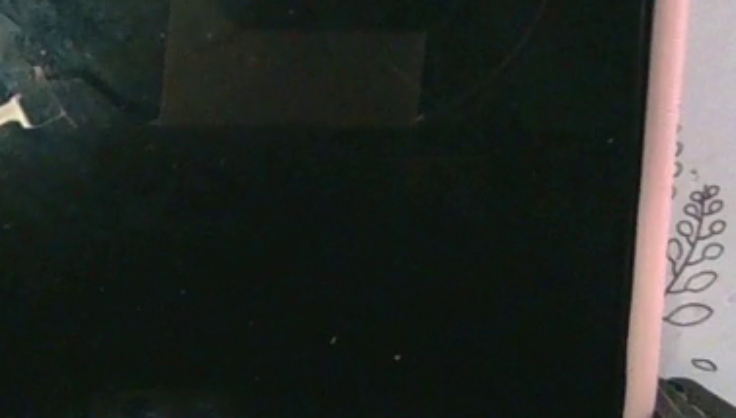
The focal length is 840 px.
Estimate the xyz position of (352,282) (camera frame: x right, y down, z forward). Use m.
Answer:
(-0.002, 0.007, 0.082)

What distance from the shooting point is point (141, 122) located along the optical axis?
0.08m

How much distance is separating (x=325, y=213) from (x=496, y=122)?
18 millimetres

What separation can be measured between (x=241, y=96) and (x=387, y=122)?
0.01m

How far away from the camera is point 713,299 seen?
99 millimetres

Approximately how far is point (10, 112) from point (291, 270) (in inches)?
1.21

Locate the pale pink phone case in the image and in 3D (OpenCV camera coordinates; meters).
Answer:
(666,53), at (0.028, -0.015, 0.081)

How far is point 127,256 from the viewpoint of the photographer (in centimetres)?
8.0

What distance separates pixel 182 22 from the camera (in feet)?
0.24

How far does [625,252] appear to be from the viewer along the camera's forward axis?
84 millimetres

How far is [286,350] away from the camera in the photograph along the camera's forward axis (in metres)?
0.08

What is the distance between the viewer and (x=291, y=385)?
8.5cm

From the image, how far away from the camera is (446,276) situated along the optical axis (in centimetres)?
8.3

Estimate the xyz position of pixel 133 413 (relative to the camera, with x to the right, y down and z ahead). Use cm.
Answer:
(-2.4, 2.0, 8.4)
